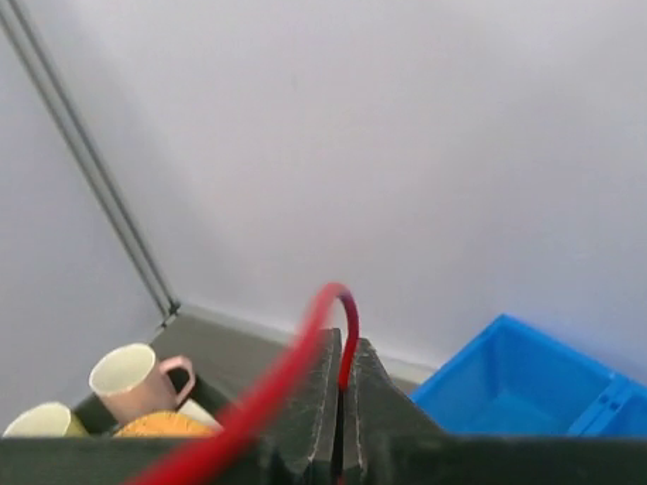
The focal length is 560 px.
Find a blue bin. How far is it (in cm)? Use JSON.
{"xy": [514, 382], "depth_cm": 65.5}
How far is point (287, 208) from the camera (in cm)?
68.3
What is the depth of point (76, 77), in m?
0.713
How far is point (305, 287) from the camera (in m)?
0.768
